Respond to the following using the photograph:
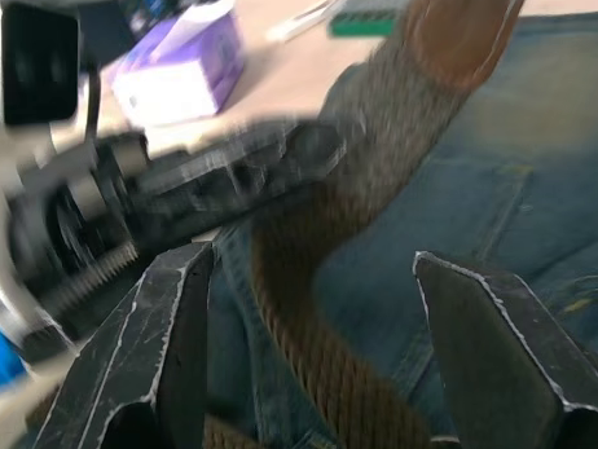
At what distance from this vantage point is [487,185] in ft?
0.94

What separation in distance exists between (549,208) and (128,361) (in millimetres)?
249

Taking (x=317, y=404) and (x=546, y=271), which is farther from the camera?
(x=546, y=271)

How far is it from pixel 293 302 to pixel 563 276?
0.14 meters

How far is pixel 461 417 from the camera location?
0.277 feet

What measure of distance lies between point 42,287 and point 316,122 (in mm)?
95

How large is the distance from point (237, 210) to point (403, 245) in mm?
146

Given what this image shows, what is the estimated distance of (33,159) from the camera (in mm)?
160

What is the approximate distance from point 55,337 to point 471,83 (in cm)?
14.7

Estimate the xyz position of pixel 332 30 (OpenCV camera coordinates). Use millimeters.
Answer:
(36, -207, 537)

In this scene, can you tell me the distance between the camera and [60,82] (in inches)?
6.12

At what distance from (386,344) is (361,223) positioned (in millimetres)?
92

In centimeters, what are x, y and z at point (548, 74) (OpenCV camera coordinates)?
(17.3, -10.4, 35.1)

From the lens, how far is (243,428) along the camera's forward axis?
0.22 metres

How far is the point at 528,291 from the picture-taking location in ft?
0.26

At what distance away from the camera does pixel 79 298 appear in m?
0.15

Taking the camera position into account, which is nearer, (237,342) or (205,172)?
(205,172)

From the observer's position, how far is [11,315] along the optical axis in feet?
0.48

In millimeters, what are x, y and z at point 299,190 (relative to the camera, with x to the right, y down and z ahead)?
(0, -10, 151)

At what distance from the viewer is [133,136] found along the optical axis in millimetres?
172

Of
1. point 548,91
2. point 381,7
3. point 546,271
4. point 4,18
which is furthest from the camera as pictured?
point 381,7

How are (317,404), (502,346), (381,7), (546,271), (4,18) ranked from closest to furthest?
(502,346), (4,18), (317,404), (546,271), (381,7)

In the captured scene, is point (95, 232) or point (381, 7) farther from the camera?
point (381, 7)
